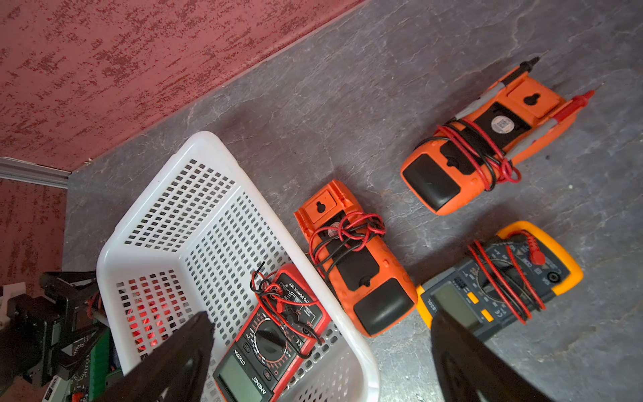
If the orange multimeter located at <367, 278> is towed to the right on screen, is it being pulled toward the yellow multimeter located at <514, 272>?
yes
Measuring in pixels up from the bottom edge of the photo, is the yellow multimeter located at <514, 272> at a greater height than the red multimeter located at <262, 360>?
yes
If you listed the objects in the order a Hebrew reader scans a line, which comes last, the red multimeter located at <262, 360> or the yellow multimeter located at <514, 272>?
the red multimeter
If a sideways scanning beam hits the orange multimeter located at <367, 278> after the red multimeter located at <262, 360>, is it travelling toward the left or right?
right
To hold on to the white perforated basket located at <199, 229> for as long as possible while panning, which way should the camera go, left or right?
left
